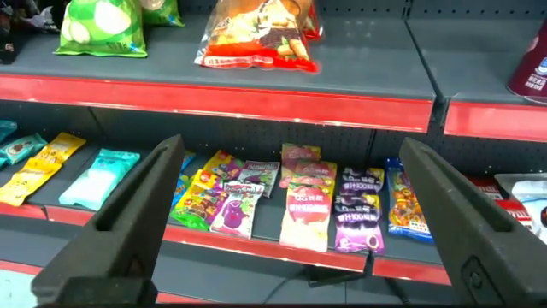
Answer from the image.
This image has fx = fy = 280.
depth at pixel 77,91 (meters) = 0.430
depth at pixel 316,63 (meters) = 0.420
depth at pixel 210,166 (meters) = 0.808
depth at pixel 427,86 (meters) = 0.365
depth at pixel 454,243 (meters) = 0.093
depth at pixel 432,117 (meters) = 0.355
